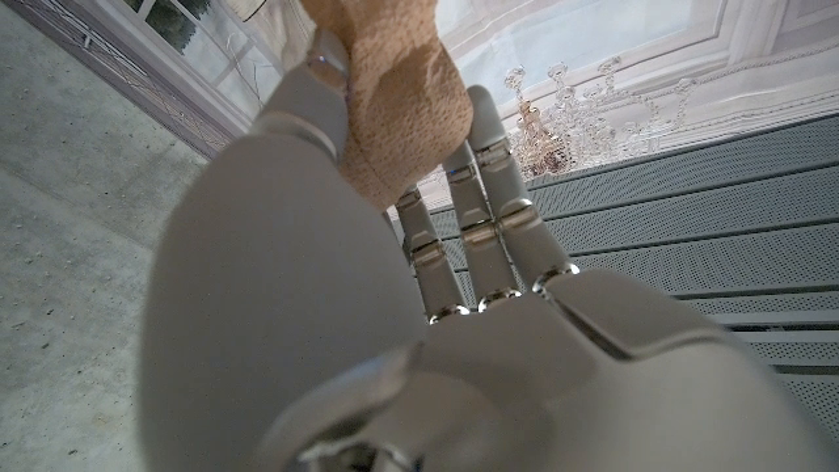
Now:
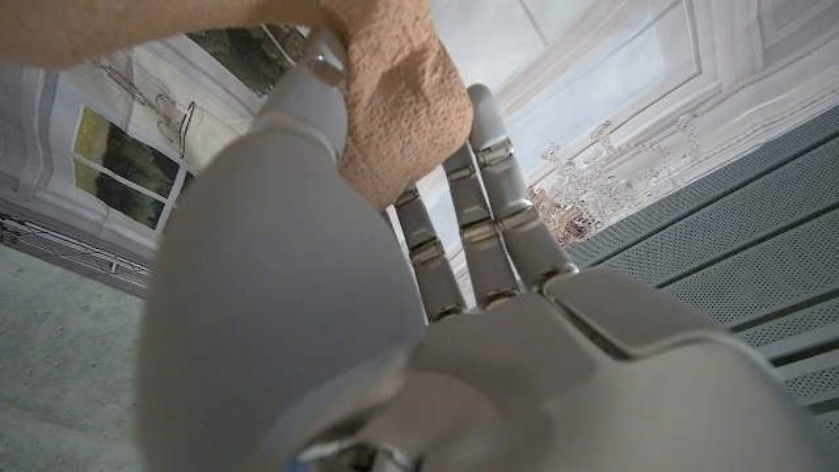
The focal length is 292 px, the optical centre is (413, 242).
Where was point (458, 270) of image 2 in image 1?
hidden
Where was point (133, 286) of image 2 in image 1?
[108, 72]
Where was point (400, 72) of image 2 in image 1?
moved
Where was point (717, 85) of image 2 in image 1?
[725, 57]
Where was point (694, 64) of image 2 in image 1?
[714, 24]
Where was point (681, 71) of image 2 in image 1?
[701, 27]
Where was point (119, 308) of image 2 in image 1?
[91, 94]
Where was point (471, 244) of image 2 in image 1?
on the gripper
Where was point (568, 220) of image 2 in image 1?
[549, 151]
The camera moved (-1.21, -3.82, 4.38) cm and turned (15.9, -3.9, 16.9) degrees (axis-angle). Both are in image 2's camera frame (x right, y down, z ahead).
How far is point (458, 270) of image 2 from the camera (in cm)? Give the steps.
Same point in image 1: hidden, so can't triangulate
Depth ≈ 49.0 cm
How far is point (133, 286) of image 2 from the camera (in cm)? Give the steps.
Same point in image 1: (108, 72)
Lens distortion: small, but non-square pixels can throw off triangulation
Depth ≈ 59.9 cm
